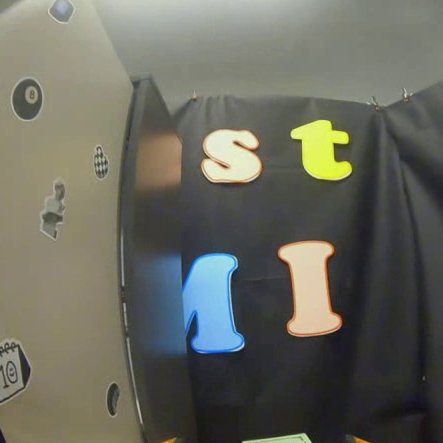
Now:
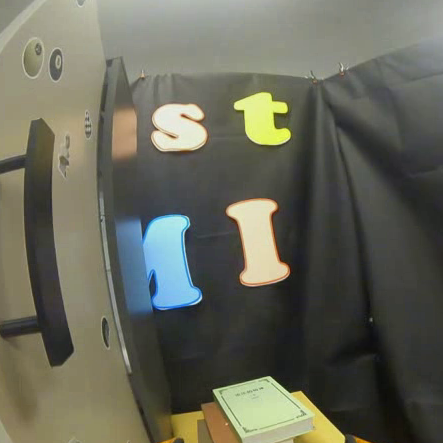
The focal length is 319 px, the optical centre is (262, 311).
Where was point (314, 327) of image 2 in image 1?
[362, 382]
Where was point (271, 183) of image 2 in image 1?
[329, 223]
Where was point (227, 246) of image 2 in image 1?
[277, 291]
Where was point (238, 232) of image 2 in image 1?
[289, 276]
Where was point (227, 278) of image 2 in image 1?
[274, 326]
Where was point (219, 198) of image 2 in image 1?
[272, 237]
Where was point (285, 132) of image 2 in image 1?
[346, 166]
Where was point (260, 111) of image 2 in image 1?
[319, 141]
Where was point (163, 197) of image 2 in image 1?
[211, 233]
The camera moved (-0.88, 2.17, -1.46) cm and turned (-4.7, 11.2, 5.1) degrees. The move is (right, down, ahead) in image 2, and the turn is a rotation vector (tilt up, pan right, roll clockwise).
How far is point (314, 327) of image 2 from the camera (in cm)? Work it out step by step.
Match in image 1: (362, 382)
Lens distortion: too large to triangulate
Estimated depth ≈ 25.1 cm
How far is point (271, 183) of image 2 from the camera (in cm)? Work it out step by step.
Match in image 1: (329, 223)
Lens distortion: too large to triangulate
Estimated depth ≈ 22.9 cm
